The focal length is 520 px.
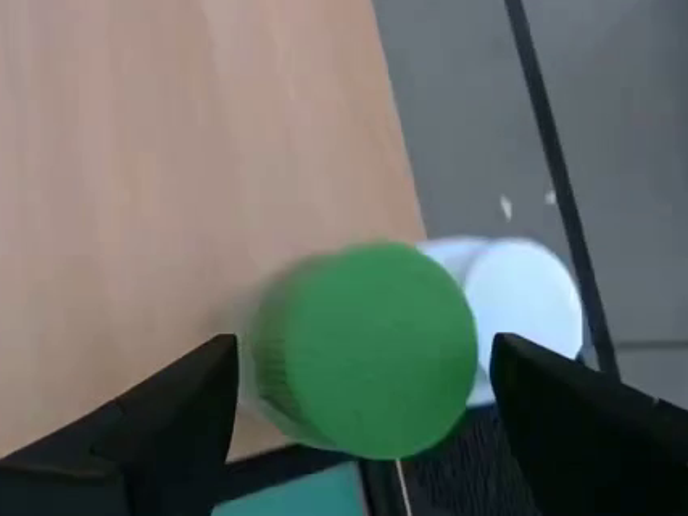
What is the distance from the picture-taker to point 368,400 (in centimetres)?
10.3

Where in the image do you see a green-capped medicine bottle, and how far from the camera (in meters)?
(363, 350), 0.104 meters

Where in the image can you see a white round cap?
(529, 300)

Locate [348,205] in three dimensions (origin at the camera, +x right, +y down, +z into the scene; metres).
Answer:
(0.002, -0.022, 0.217)

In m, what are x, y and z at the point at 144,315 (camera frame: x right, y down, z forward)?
(-0.070, 0.020, 0.179)

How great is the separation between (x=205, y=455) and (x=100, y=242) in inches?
4.71

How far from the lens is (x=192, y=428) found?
76 millimetres

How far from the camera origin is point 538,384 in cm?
8.9

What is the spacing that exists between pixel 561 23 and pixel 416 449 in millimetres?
1956

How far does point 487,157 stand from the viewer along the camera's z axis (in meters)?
1.537

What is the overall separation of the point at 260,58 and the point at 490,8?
1649 millimetres

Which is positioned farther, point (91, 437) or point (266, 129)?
point (266, 129)

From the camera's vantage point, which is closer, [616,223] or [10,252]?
[10,252]

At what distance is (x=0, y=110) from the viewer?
0.171 meters

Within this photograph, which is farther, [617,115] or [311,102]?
[617,115]

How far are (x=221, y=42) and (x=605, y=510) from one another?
0.652 ft

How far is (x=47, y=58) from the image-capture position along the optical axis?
0.179 m

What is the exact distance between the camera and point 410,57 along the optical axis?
58.28 inches

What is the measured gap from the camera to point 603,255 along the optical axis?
1656 mm
